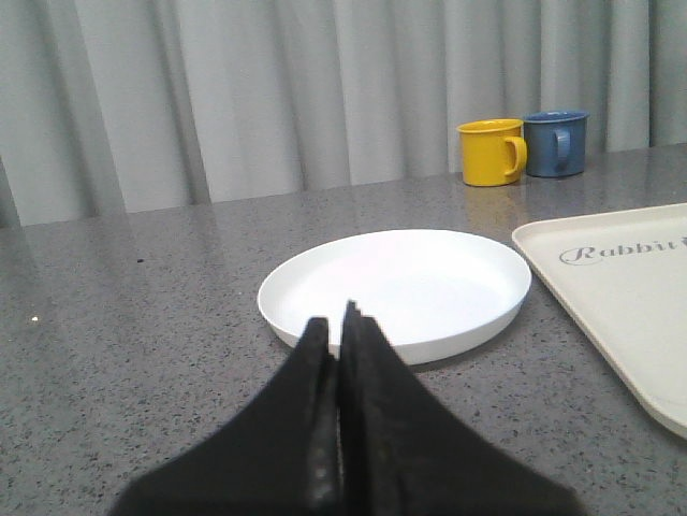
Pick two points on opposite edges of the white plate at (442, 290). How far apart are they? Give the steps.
True span ≈ 17.3 cm
Edges: (258, 297), (523, 297)
Span in pixels = 523 - 258 = 265 px
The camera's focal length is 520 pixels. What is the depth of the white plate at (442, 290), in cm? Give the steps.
Depth = focal length · true span / span in pixels = 520 · 17.3 / 265 = 33.9 cm
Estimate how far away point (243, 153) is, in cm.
69.8
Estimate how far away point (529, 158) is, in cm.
64.0
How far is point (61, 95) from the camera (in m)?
0.684
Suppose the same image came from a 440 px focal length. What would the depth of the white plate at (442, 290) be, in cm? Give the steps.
Depth = focal length · true span / span in pixels = 440 · 17.3 / 265 = 28.7 cm
